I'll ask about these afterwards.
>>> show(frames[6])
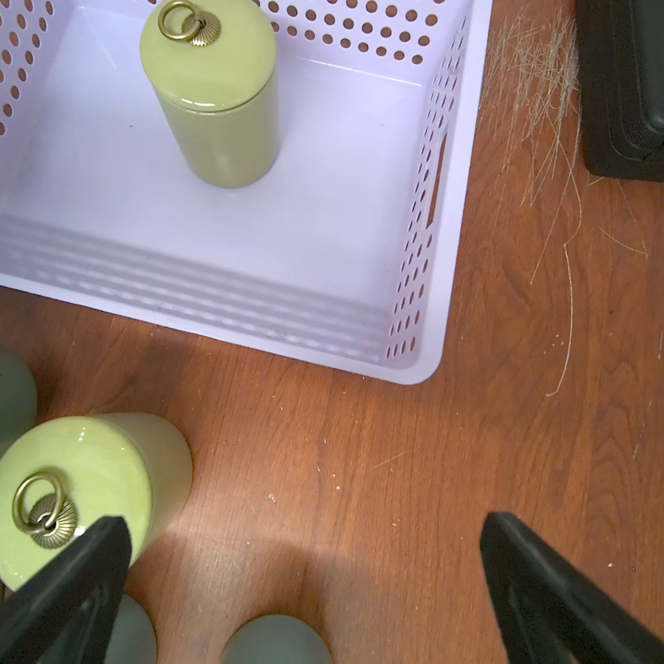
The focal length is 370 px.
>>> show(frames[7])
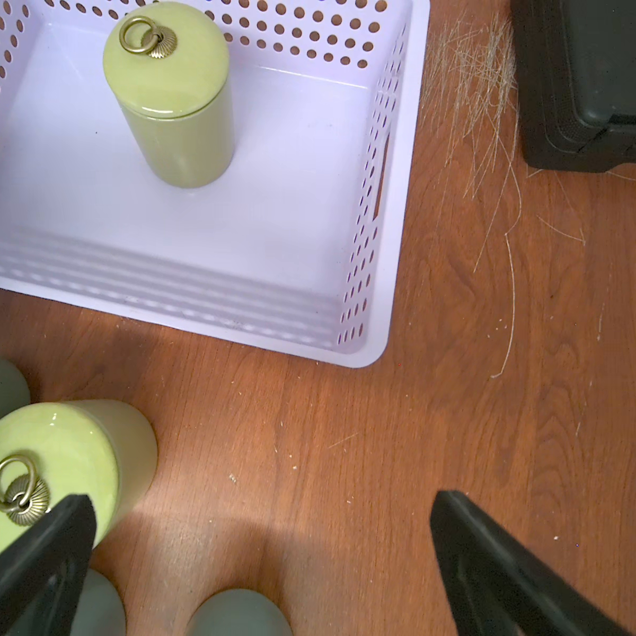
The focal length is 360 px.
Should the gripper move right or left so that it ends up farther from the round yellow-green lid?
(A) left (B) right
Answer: (B) right
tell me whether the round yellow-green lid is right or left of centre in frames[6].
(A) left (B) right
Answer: (A) left
